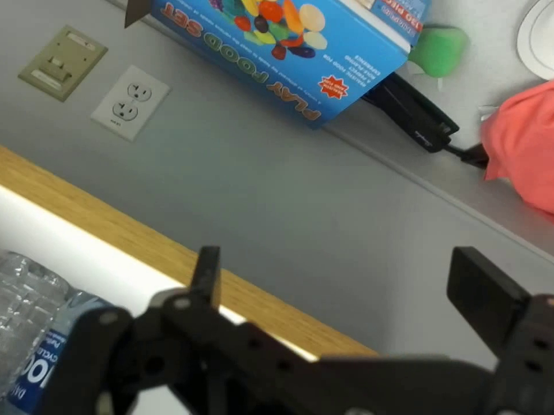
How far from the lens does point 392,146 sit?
73.8 cm

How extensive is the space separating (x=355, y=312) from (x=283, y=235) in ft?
0.498

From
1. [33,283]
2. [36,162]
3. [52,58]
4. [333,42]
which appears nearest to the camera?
[33,283]

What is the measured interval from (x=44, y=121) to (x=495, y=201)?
73.4 cm

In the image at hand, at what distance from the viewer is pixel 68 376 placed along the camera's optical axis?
0.281 ft

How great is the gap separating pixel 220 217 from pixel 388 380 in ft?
1.693

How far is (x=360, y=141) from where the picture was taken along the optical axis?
72.1 centimetres

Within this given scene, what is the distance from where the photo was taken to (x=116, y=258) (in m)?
0.224

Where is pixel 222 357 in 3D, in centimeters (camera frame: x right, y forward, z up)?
(-1.2, 8.9, -3.2)

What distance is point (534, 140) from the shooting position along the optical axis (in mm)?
607

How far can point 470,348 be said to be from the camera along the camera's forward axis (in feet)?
2.185

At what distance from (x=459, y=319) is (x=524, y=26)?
1.373ft

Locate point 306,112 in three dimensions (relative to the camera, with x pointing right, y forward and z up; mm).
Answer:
(40, 597, 133)

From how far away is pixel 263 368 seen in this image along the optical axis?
0.277 ft

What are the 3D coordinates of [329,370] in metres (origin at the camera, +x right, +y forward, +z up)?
(0.010, 0.084, -0.032)

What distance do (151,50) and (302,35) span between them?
0.908 feet

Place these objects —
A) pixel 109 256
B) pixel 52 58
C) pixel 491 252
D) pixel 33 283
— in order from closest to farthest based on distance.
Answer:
pixel 109 256 < pixel 33 283 < pixel 52 58 < pixel 491 252

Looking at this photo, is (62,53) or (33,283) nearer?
(33,283)

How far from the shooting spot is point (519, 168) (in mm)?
656

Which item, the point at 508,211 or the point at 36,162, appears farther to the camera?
the point at 508,211

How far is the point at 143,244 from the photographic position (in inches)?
8.39

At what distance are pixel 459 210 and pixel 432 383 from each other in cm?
71.0

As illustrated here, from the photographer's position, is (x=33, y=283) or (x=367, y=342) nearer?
(x=33, y=283)
